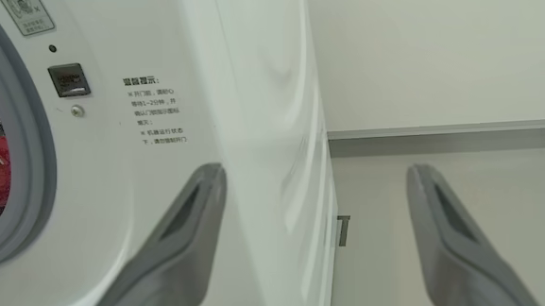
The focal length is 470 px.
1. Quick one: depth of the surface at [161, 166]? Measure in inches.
It's about 10.8 inches away.
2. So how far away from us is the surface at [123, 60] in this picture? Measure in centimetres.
I'd say 24.2 centimetres.
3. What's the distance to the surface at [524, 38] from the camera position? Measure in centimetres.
I'd estimate 73.4 centimetres.
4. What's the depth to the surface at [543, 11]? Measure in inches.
I'd estimate 27.8 inches.
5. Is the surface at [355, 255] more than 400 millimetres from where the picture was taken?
yep
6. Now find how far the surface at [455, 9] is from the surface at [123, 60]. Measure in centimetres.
About 64.1 centimetres apart.
